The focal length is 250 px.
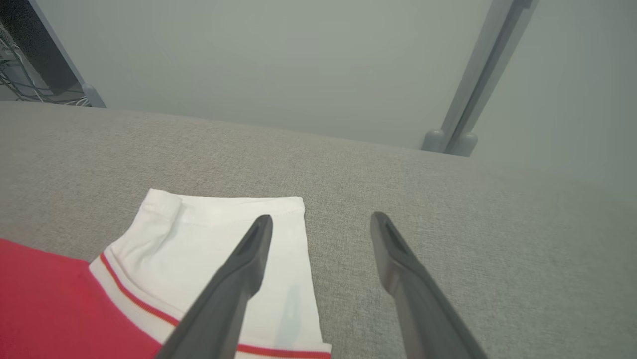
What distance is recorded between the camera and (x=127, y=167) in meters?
0.241

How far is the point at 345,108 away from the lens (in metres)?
0.565

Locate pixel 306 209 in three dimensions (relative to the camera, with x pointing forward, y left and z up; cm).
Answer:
(20.8, 1.0, -0.8)

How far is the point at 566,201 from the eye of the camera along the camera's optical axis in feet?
0.776

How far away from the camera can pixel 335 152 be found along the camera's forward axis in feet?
0.888

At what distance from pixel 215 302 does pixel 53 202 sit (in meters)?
0.247

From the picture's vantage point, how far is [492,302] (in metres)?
0.162

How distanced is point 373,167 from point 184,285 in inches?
7.72

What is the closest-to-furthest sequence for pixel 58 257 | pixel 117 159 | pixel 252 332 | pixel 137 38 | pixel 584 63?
pixel 252 332, pixel 58 257, pixel 117 159, pixel 584 63, pixel 137 38

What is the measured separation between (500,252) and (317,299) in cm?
14.9

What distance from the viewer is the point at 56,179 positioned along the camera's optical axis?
227 millimetres

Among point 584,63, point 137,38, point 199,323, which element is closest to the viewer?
point 199,323

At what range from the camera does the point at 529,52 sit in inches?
15.93

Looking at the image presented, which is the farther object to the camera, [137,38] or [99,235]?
[137,38]

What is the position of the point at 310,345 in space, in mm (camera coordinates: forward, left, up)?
(140, 5, -83)

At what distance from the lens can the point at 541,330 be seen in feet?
0.496

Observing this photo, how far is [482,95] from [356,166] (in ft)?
1.308

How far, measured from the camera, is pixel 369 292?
0.162 meters

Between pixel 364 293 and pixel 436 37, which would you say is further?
pixel 436 37

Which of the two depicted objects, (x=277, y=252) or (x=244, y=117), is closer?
(x=277, y=252)

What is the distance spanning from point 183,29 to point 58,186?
43.2cm

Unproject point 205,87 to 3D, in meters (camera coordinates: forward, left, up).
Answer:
(0.606, 0.280, 0.281)

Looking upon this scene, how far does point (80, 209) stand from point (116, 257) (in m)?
0.078
